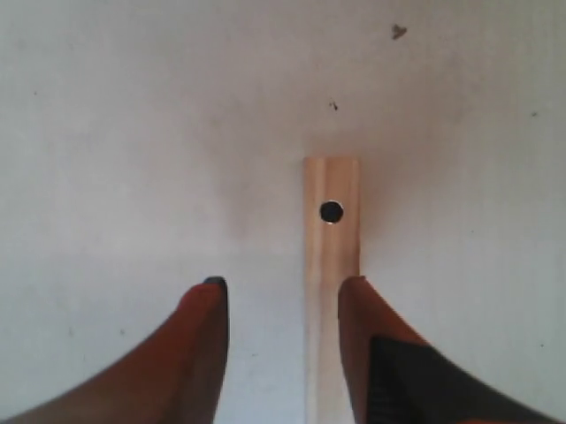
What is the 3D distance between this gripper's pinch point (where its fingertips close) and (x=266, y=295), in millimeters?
33

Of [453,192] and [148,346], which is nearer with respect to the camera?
[148,346]

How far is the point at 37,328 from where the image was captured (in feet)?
0.525

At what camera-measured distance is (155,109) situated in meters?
0.152

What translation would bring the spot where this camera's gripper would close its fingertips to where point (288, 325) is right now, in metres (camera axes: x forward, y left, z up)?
(0.031, -0.001, -0.014)

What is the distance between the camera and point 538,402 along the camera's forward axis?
14.3 centimetres

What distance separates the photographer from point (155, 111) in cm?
15.3

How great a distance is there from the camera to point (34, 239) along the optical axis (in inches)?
6.24

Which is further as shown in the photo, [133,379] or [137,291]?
[137,291]

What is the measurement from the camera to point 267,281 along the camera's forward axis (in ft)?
0.495

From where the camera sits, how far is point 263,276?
151 mm

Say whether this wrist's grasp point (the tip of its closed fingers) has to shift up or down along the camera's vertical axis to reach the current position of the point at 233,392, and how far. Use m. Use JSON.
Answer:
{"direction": "down", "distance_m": 0.038}

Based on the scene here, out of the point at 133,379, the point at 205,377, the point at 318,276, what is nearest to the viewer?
the point at 133,379

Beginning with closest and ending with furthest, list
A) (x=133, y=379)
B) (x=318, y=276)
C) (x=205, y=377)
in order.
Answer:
(x=133, y=379)
(x=205, y=377)
(x=318, y=276)

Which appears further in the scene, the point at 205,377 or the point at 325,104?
the point at 325,104

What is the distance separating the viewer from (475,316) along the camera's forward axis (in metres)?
0.144

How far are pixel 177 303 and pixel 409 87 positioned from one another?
10.8 cm

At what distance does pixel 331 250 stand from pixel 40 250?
0.105m

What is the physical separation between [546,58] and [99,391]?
0.494 ft

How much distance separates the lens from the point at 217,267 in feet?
0.500

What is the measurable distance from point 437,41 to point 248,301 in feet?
0.352

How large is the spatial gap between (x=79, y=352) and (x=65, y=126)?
81mm

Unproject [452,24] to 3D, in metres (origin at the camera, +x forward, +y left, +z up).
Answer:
(0.141, -0.055, 0.054)

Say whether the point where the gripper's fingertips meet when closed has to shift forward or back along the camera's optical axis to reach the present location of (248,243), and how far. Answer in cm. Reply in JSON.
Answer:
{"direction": "forward", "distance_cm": 3.1}

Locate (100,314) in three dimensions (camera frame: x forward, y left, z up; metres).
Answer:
(0.157, 0.065, -0.044)

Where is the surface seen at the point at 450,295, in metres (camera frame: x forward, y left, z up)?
(0.144, -0.056, -0.034)

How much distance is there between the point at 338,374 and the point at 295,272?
3.5cm
